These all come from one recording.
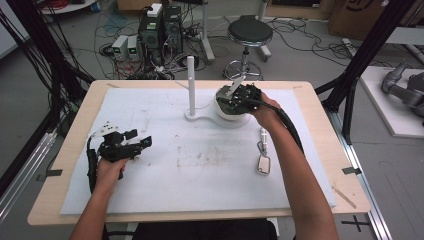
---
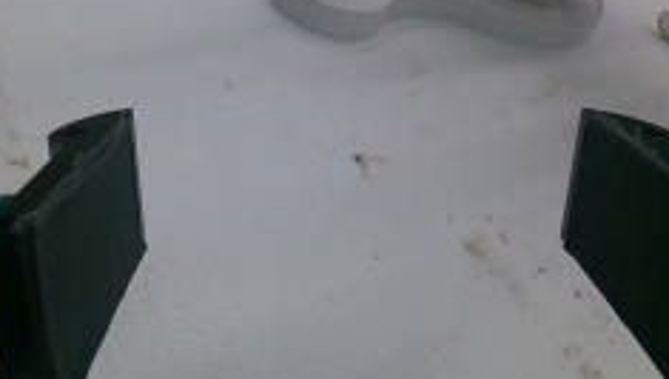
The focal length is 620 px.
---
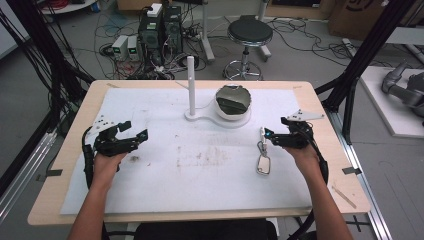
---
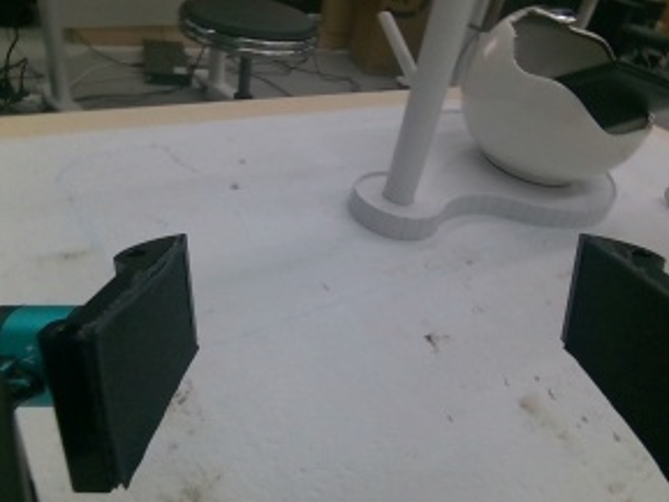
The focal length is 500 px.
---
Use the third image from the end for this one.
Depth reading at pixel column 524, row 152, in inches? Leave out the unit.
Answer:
10.7
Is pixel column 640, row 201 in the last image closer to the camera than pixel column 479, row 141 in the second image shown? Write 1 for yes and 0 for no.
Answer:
0
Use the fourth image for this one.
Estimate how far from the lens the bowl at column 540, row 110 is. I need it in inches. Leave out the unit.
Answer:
12.7
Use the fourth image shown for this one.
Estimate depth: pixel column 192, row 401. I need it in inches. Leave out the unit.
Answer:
7.5
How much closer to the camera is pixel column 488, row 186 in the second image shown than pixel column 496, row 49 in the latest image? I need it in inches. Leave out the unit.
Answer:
3.6
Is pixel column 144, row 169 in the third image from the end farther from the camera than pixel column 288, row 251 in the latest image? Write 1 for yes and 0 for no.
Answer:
0
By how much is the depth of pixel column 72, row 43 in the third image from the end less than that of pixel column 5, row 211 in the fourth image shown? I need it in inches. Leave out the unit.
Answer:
1.5
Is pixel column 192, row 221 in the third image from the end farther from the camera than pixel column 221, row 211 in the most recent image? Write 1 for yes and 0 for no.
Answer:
0
